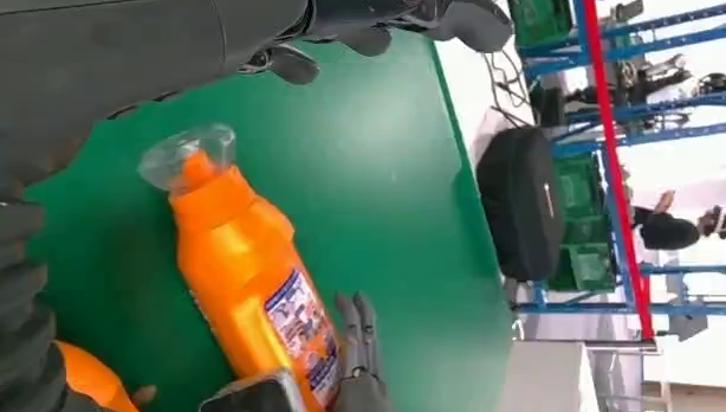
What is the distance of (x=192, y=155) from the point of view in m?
0.320

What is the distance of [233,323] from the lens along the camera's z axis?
332 millimetres

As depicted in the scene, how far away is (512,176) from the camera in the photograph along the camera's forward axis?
35.11 inches

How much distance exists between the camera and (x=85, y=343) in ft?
0.979

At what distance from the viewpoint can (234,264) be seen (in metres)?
0.329

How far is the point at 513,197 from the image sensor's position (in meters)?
0.892
